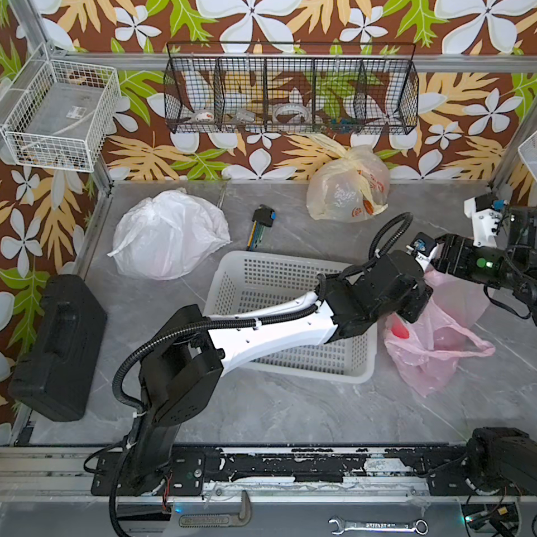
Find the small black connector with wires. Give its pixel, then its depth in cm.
(263, 218), 112.4 cm
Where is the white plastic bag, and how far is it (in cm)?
(189, 231), 96.6 cm
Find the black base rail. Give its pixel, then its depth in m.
(446, 468), 0.747 m
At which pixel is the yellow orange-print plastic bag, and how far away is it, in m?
(352, 187), 1.068 m
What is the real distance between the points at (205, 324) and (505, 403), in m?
0.704
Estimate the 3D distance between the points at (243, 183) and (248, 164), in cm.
6.4
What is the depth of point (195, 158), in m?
1.203
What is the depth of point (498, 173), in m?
1.222
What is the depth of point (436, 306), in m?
0.786
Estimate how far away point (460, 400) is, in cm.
84.4
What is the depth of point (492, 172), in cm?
124.5
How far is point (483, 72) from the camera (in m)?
0.998
